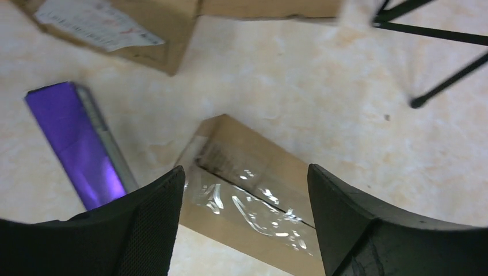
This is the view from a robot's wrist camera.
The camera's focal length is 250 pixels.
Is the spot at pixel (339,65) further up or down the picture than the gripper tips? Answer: up
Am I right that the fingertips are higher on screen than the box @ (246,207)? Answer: yes
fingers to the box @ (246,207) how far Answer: 0.067m
